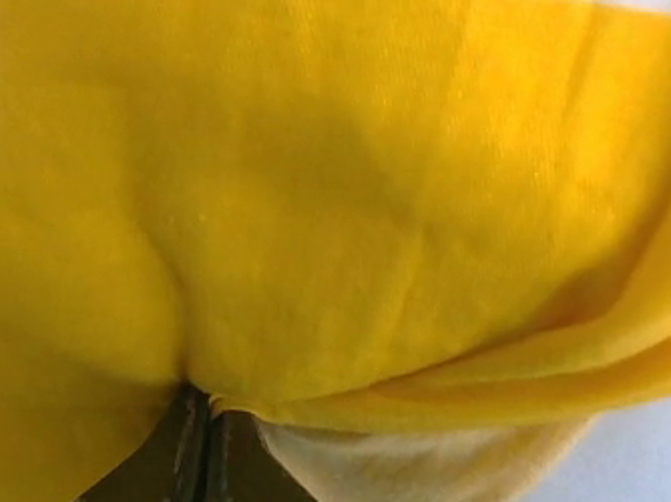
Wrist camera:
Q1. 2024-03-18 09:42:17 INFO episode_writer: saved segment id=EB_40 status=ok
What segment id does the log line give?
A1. The segment id in the log line is EB_40.

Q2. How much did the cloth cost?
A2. Can't tell from the photo

Q3. Along the viewing direction, how far away is the spot at pixel (457,233) (cm)? No need to be exact. Just the number.
A3. 11

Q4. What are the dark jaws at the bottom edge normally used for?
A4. Gripping and holding things

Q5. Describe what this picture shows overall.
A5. A close-up of yellow cloth fills most of the view, with soft folds running across it. The tips of a dark gripper meet the cloth at the bottom, where it bunches up. A paler cream-coloured area shows below the folds, and a light greyish surface is visible at the right.

